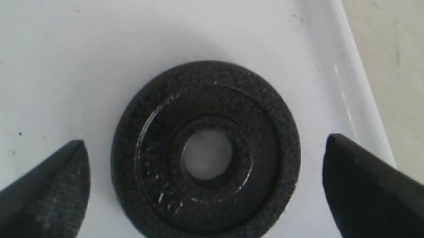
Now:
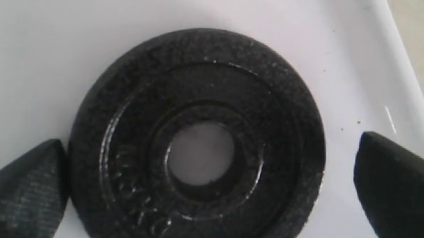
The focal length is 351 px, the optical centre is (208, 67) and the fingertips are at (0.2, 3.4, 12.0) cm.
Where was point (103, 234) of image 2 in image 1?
[133, 206]
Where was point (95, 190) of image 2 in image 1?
[131, 173]
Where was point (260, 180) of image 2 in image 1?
[250, 176]
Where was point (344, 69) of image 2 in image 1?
[324, 99]
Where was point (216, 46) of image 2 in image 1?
[223, 74]
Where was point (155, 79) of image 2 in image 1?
[178, 95]
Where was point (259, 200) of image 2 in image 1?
[249, 192]
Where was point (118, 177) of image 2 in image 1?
[146, 166]
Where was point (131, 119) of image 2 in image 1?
[159, 123]
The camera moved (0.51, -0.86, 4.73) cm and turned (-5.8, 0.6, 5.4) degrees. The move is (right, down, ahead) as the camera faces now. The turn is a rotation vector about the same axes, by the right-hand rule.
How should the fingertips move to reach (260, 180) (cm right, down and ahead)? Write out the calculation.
Match in image 1: (250, 176)
Lens distortion: small
With the camera's turn undone = (250, 176) rotated by (5.8, -0.6, -5.4) degrees = (253, 134)
Shift in y = 134 - 180 = -46 px
Pixels from centre = 134 - 67 = 67 px
Depth = (focal length * move down - pixels from centre * move ahead) / shift = (351 * (-0.86) - 67 * 4.73) / (-46) = (-301.86 - 316.91) / (-46) = -618.77 / (-46) = 13.5 cm
Right of the camera = (x - centre x) * depth / focal length = (260 - 208) * 13.5 / 351 = 2.0 cm
Down from the camera = (y - centre y) * depth / focal length = (180 - 67) * 13.5 / 351 = 4.3 cm
Offset = (right, down, depth) - fingertips = (2.0, 4.3, 13.5) - (0.2, 3.4, 12.0) = (1.8, 0.9, 1.5) cm
Between the fingers? maybe
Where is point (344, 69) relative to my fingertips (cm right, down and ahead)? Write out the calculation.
Match in image 1: (324, 99)
Lens distortion: small
With the camera's turn undone = (324, 99) rotated by (5.8, -0.6, -5.4) degrees = (320, 53)
Shift in x = 320 - 344 = -24 px
Pixels from centre = 320 - 208 = 112 px
Depth = (focal length * move right - pixels from centre * move ahead) / shift = (351 * 0.51 - 112 * 4.73) / (-24) = (179.01 - 529.76) / (-24) = -350.75 / (-24) = 14.6 cm
Right of the camera = (x - centre x) * depth / focal length = (344 - 208) * 14.6 / 351 = 5.7 cm
Down from the camera = (y - centre y) * depth / focal length = (69 - 67) * 14.6 / 351 = 0.1 cm
Offset = (right, down, depth) - fingertips = (5.7, 0.1, 14.6) - (0.2, 3.4, 12.0) = (5.5, -3.3, 2.6) cm
Between the fingers? no
